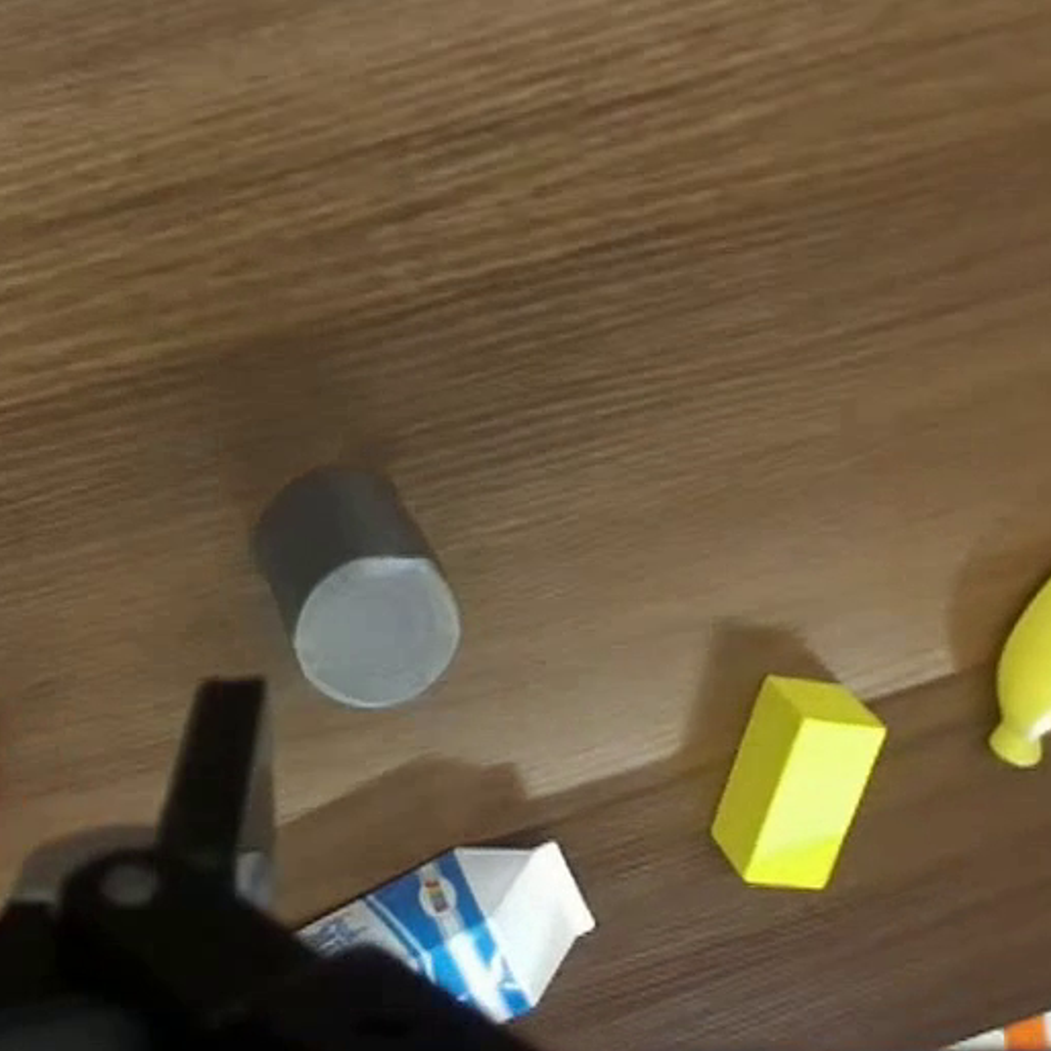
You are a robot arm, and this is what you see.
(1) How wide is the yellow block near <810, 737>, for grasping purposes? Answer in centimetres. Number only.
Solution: 4
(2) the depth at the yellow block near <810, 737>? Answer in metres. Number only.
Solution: 0.48
